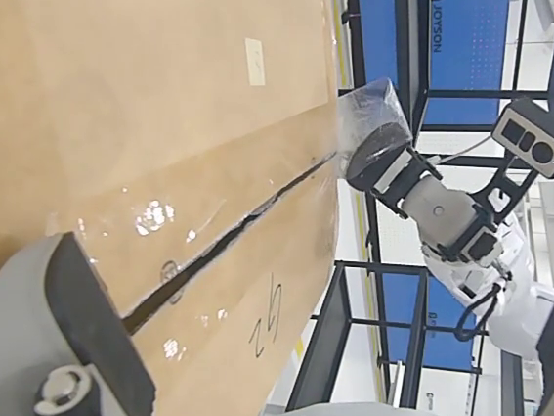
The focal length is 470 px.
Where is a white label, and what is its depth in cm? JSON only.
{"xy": [252, 46], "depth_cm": 21.5}
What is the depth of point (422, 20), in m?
1.15
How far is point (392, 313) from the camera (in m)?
3.86
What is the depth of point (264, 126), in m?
0.23
